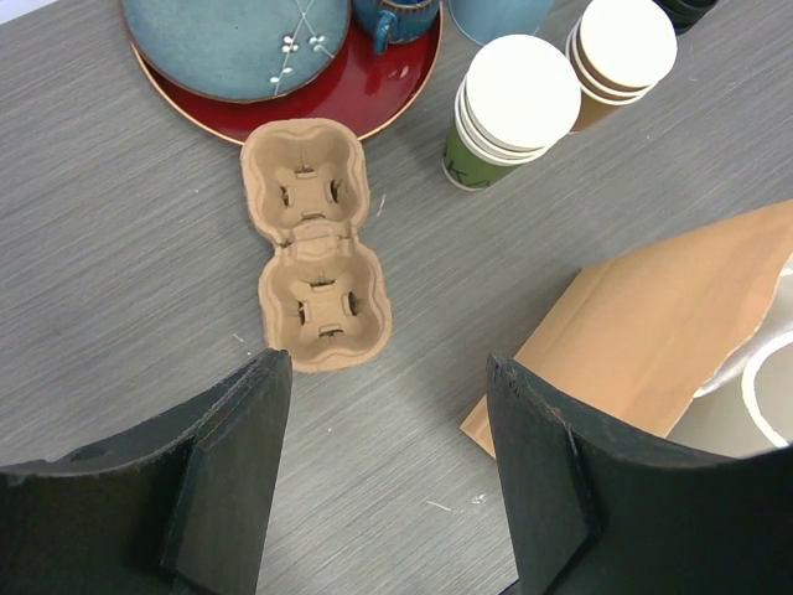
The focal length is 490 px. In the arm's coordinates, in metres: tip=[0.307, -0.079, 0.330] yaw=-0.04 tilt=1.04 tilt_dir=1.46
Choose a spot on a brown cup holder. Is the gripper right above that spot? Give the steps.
Brown cup holder: pixel (326, 306)
Spot straight below the gripper: (350, 371)
Gap right in the picture ≈ -0.023 m
Gap up in the picture ≈ 0.057 m
Picture right, in the arm's axes = (cos(yaw), sin(yaw)) = (cos(-0.04), sin(-0.04)) = (0.999, -0.040)
Picture up, in the arm's axes = (-sin(yaw), cos(yaw)) = (0.040, 0.999)
Move = gap right * picture right + gap up * picture up = -0.023 * (0.999, -0.040) + 0.057 * (0.040, 0.999) = (-0.021, 0.058) m
Goal = tip + move = (0.307, -0.079) + (-0.021, 0.058) = (0.286, -0.021) m
Distance to move = sqrt((-0.021)^2 + 0.058^2) = 0.062 m
Lined up (within 0.02 m)? 0.062 >= 0.02, so no
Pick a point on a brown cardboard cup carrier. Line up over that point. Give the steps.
Brown cardboard cup carrier: pixel (648, 322)
Spot straight below the gripper: (350, 371)
Gap right in the picture ≈ 0.174 m
Gap up in the picture ≈ 0.027 m
Picture right, in the arm's axes = (cos(yaw), sin(yaw)) = (cos(-0.04), sin(-0.04)) = (0.999, -0.040)
Picture up, in the arm's axes = (-sin(yaw), cos(yaw)) = (0.040, 0.999)
Move = gap right * picture right + gap up * picture up = 0.174 * (0.999, -0.040) + 0.027 * (0.040, 0.999) = (0.175, 0.020) m
Goal = tip + move = (0.307, -0.079) + (0.175, 0.020) = (0.482, -0.059) m
Distance to move = sqrt(0.175^2 + 0.020^2) = 0.176 m
Lined up to begin with (within 0.02 m)? 0.176 >= 0.02, so no
